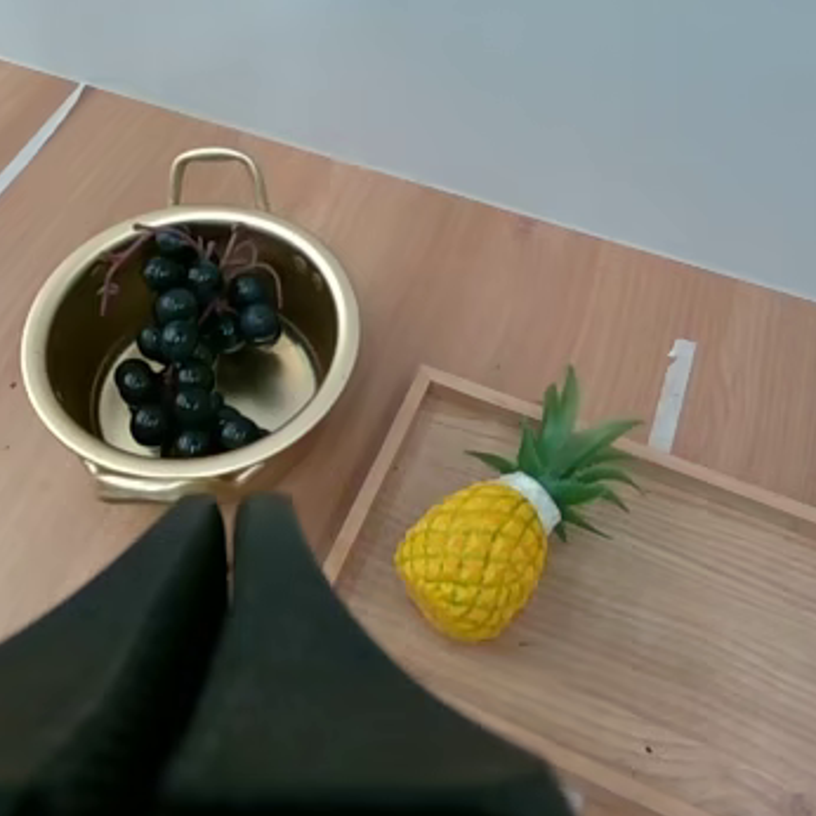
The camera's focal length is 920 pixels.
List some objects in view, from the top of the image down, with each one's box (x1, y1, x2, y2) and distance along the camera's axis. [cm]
- gold metal pot: [21, 149, 358, 502], 47.0 cm
- black grape bunch: [101, 224, 283, 458], 48.7 cm
- yellow toy pineapple: [394, 368, 639, 641], 38.1 cm

